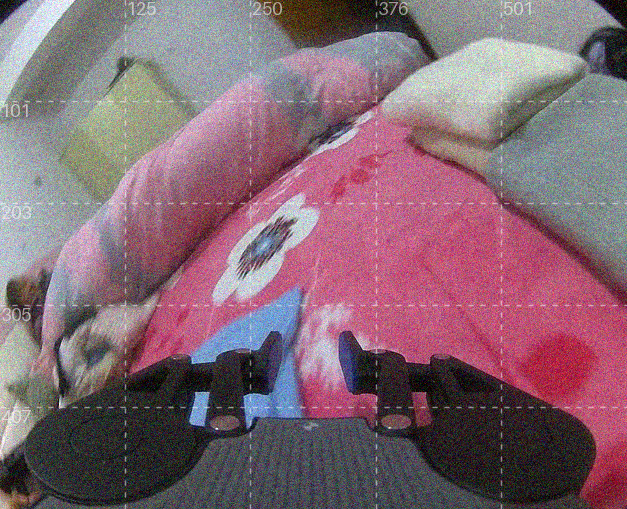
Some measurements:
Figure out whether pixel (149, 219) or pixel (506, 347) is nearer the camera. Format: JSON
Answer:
{"value": "pixel (506, 347)"}
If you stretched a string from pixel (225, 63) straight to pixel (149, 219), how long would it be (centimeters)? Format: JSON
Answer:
{"value_cm": 208.5}
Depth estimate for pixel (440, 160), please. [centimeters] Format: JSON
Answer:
{"value_cm": 37.0}
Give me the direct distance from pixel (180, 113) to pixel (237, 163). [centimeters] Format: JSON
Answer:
{"value_cm": 164.8}
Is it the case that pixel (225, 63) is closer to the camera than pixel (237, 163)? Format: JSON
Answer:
{"value": false}
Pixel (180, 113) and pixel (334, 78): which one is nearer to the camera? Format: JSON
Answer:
{"value": "pixel (334, 78)"}
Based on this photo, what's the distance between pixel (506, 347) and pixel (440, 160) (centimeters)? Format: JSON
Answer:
{"value_cm": 30.4}
